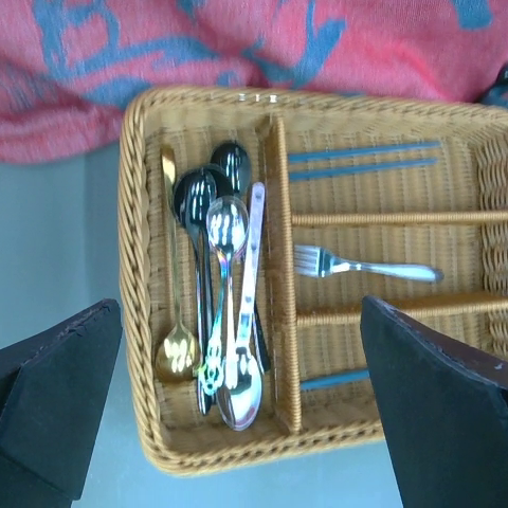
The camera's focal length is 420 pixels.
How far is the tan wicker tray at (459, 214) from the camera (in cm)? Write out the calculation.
Real size ≈ 29.1 cm
Opposite edges: (316, 94), (344, 444)
Apparent size = sqrt((344 - 316)^2 + (444 - 94)^2) = 351 px
Depth = focal length * real size / apparent size = 420 * 29.1 / 351 = 34.8 cm
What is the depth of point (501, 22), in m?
0.340
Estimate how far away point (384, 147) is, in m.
0.415
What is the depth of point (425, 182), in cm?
43.5
